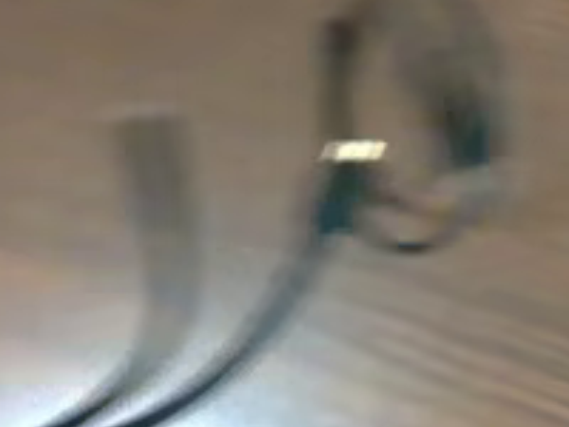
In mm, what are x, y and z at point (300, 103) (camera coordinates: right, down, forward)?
(10, -56, 480)

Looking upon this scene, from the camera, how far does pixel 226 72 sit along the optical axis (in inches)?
19.97

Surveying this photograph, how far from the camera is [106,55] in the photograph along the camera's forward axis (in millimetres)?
555

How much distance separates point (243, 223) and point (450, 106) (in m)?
0.13

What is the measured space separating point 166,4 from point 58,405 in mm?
236

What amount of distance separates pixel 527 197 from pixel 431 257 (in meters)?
0.06

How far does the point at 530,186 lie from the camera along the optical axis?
408 millimetres

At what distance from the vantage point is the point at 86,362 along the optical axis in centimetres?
55.5

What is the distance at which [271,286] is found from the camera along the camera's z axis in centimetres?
48.6

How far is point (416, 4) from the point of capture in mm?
444

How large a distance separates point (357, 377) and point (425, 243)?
75 mm

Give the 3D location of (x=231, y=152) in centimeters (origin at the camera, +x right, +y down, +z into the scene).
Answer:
(-2.5, -3.2, 50.3)

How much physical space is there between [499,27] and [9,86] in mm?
314

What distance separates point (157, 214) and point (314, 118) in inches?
4.35

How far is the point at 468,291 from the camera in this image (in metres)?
0.42

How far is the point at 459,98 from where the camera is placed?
430 mm

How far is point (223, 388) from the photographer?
50.2 cm

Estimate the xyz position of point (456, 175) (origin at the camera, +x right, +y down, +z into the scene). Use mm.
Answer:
(81, -18, 429)
